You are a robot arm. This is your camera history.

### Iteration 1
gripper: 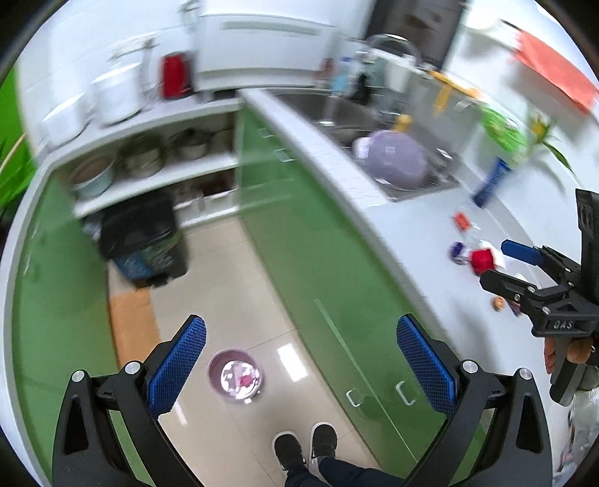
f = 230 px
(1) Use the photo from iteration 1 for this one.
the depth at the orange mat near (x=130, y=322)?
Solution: about 36 inches
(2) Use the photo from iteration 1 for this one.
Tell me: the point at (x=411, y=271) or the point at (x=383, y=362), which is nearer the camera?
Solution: the point at (x=411, y=271)

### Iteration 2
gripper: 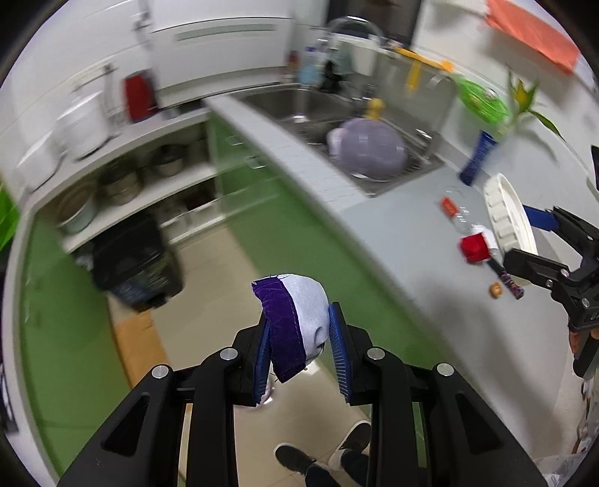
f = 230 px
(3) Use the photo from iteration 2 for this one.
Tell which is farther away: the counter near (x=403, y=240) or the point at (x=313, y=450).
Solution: the point at (x=313, y=450)
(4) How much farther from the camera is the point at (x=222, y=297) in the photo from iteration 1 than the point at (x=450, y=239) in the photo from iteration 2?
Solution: 28 inches
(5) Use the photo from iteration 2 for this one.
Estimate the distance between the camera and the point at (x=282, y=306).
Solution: about 4 inches
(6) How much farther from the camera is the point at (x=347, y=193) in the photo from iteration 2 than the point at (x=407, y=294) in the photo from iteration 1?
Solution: 3 inches
